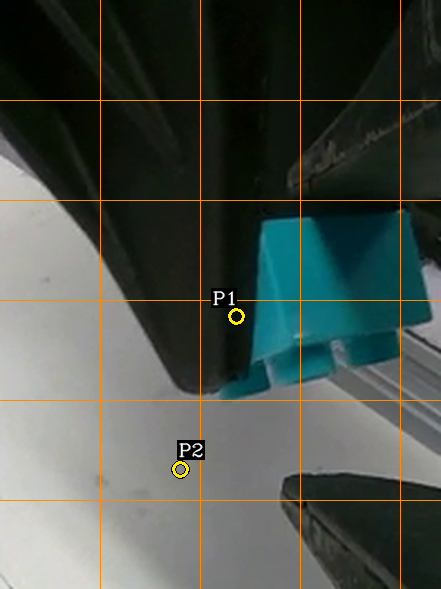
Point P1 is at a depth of 13.2 centimetres.
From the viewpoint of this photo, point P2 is 32.4 centimetres away.
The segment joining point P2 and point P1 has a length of 20.2 centimetres.
